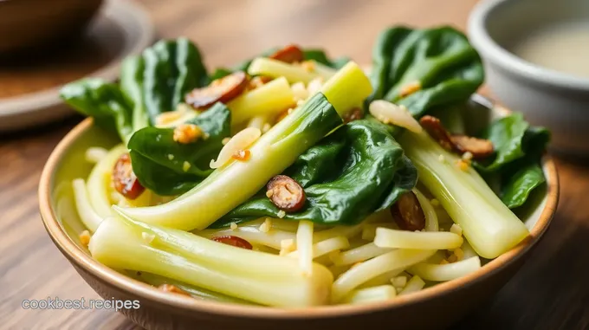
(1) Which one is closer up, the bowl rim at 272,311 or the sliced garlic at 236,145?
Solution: The bowl rim
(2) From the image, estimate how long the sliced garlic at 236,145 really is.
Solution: Around 0.020 m
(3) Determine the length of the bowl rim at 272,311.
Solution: Around 0.137 m
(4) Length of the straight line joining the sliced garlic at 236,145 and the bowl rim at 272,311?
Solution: Around 0.072 m
